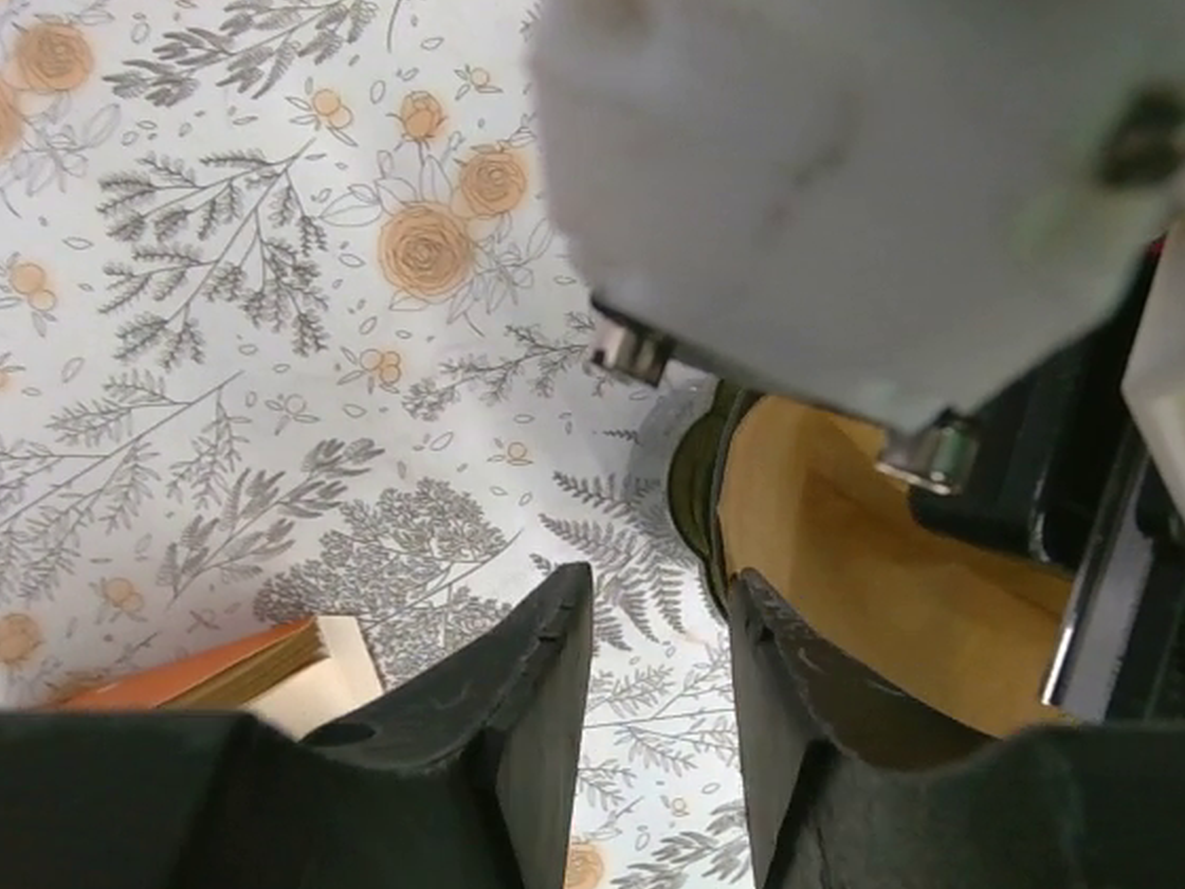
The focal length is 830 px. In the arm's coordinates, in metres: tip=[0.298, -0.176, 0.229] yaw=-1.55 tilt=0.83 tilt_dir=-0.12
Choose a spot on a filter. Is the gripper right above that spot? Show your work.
Filter: pixel (877, 593)
Going straight down, the gripper lands at: (590, 492)
Error right in the picture ≈ 0.054 m
Error up in the picture ≈ -0.009 m
Picture right, in the arm's axes = (cos(yaw), sin(yaw)) = (cos(-1.55), sin(-1.55)) = (0.021, -1.000)
Picture up, in the arm's axes = (-sin(yaw), cos(yaw)) = (1.000, 0.021)
Move = error right × picture right + error up × picture up = 0.054 × (0.021, -1.000) + (-0.009) × (1.000, 0.021) = (-0.008, -0.054) m
Target = tip + move = (0.298, -0.176) + (-0.008, -0.054) = (0.290, -0.230) m
Distance to move = √((-0.008)² + (-0.054)²) = 0.055 m
Lined up (within 0.02 m)? 0.055 ≥ 0.02, so no
